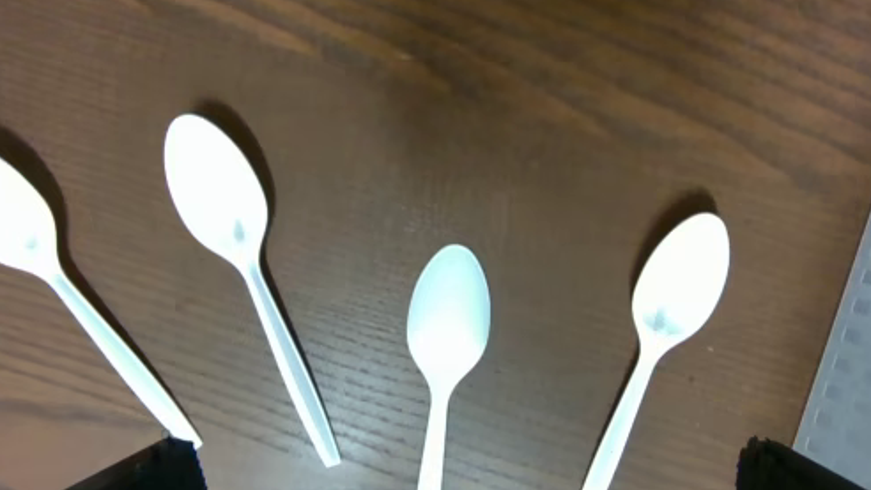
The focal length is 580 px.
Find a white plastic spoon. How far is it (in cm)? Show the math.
Location: (213, 179)
Opposite edges: (178, 117), (321, 403)
Size in the image = sqrt((321 - 178)**2 + (403 - 117)**2) = 320 px
Real size ~ 14.0 cm
Depth = focal length * real size / size in the image = 580 * 14.0 / 320 = 25.4 cm
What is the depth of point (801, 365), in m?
0.27
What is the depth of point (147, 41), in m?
0.25
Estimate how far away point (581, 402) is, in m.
0.27
